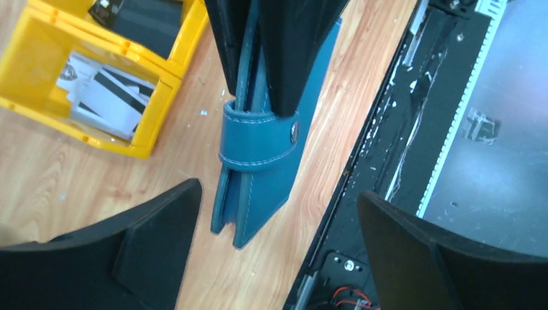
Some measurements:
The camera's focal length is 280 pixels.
Question: Which is further into the scene, the round snap located at (x=295, y=130) or the spot at (x=338, y=88)?
Answer: spot at (x=338, y=88)

Question: The spot at (x=384, y=95) is how far from the camera, in centimeters?
Answer: 42.8

Question: Can you tell how far the teal-blue card holder located at (x=258, y=155) is from the camera, in centimeters?
Answer: 10.0

Question: whats closer to the camera the spot at (x=105, y=19) or the spot at (x=242, y=115)
Answer: spot at (x=242, y=115)

Question: For this image, is the spot at (x=200, y=72) less than 90 cm away from the camera?
Answer: Yes.

Question: What's the z-distance of the spot at (x=397, y=36) from the camera, in centimeters?
Answer: 43.1

Question: In this picture, how far from the camera is the spot at (x=44, y=161), in centimeters?
Answer: 39.1

